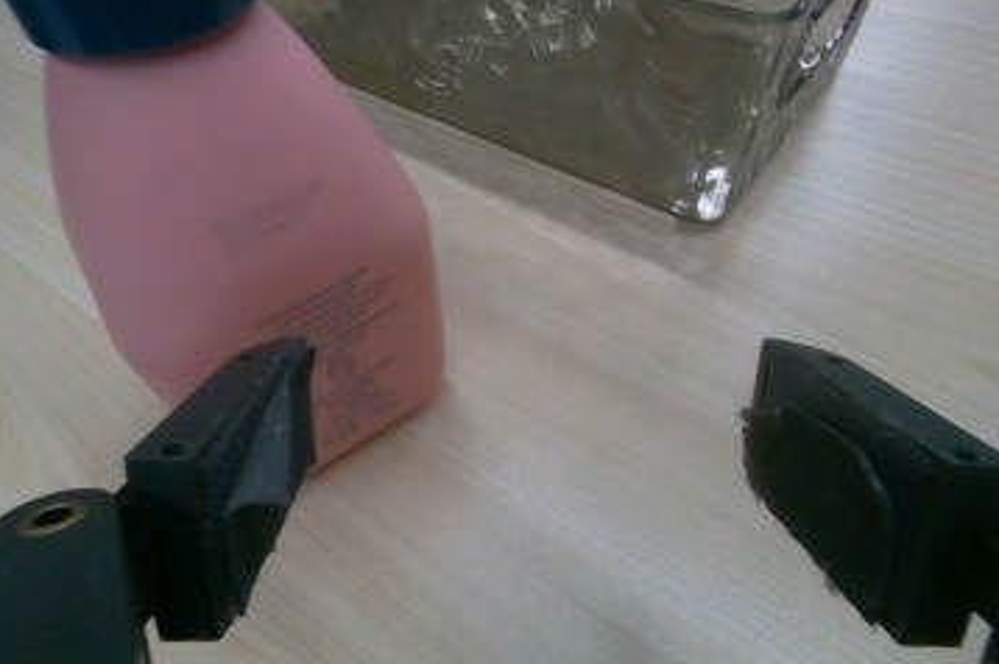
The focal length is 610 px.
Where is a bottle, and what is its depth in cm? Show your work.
Pixel: (252, 232)
Opposite edges: (83, 265), (377, 137)
Span in the image = √((377 - 83)² + (265 - 137)²) = 321 px
Physical span ≈ 5.9 cm
Depth = focal length · physical span / span in the image = 610 · 5.9 / 321 = 11.2 cm
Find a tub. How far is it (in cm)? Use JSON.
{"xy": [609, 90], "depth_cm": 20.3}
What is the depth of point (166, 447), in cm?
6.5
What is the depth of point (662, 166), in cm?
21.4
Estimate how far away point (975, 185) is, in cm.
23.1
